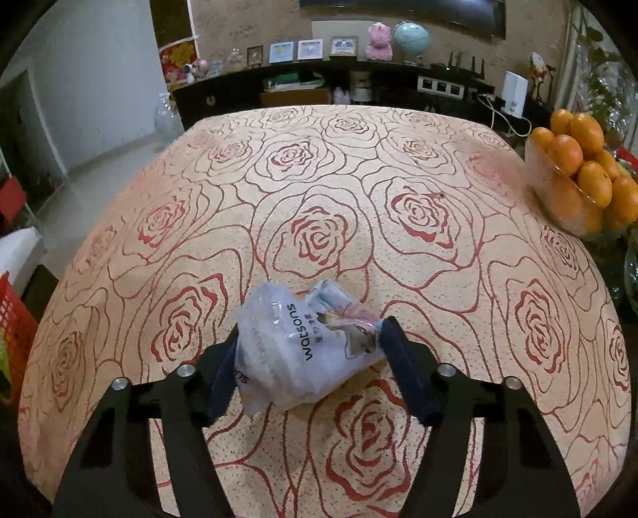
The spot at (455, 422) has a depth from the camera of 0.049 m.
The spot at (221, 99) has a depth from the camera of 1.026 m.
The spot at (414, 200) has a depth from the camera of 0.213 m.
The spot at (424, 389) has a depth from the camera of 0.065 m.
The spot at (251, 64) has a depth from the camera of 0.933 m.
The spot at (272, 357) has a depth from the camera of 0.087 m.
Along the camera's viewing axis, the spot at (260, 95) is 1.046 m out.
